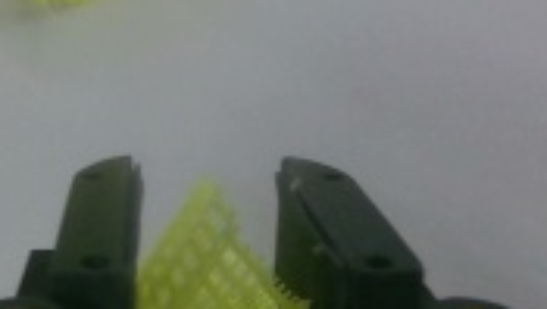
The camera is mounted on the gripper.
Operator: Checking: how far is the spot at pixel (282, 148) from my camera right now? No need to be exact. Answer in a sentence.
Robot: Seen from the camera, the spot at pixel (282, 148) lies at a depth of 169 millimeters.
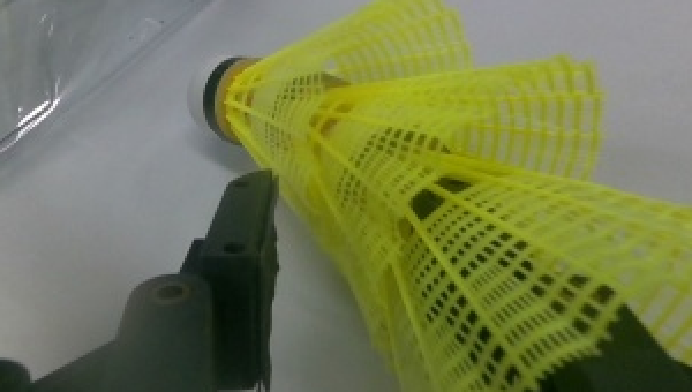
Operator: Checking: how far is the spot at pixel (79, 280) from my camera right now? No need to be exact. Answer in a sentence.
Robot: Seen from the camera, the spot at pixel (79, 280) lies at a depth of 136 millimeters.
